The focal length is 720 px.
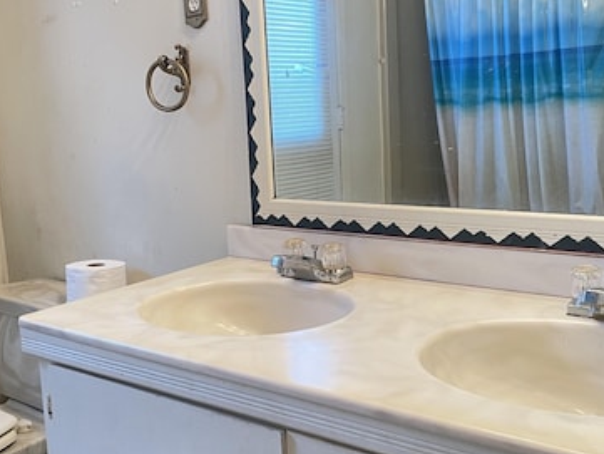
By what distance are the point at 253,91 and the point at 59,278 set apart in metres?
0.93

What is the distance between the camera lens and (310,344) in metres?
1.05

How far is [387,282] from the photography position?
4.53 feet

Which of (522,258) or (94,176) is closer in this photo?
(522,258)

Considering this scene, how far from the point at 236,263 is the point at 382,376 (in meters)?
0.76

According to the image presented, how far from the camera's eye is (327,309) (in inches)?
53.3

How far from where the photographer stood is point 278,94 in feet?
5.28

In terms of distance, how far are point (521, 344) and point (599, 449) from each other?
0.42 meters

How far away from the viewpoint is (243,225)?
1667 millimetres

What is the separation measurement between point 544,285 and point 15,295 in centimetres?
138

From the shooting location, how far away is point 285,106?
161 centimetres

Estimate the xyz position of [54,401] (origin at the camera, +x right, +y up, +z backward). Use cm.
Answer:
(-42, -30, -126)

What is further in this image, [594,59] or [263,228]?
[263,228]

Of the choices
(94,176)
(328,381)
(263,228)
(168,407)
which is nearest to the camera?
(328,381)

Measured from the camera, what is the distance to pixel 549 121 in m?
1.30

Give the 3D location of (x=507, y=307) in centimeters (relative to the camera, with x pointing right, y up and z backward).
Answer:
(33, -13, -116)

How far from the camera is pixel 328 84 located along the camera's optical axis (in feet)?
5.24

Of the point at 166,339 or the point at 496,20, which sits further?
the point at 496,20

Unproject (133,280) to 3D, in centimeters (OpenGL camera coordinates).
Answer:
(-44, -14, -192)

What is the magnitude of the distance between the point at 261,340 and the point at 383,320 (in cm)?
20

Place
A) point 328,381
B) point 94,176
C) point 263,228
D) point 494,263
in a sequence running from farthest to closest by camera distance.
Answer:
point 94,176 > point 263,228 > point 494,263 > point 328,381

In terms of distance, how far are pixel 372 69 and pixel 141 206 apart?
0.72 metres

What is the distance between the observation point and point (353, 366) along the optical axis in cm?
95
